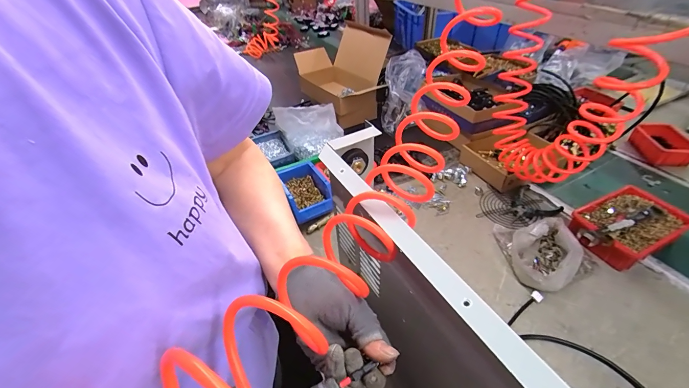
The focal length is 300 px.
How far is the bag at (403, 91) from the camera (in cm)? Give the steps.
Edge pixels: (416, 50), (383, 130)
Actual size ≈ 28.4 cm
Size in pixels = √((416 - 383)² + (130 - 50)²) = 87 px
Distance = focal length × actual size / size in pixels = 300 × 28.4 / 87 = 97.9 cm
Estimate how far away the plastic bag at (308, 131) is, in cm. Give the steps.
Edge pixels: (278, 129), (333, 106)
Actual size ≈ 16.2 cm
Size in pixels = √((333 - 278)² + (129 - 106)²) = 60 px
Distance = focal length × actual size / size in pixels = 300 × 16.2 / 60 = 81.0 cm
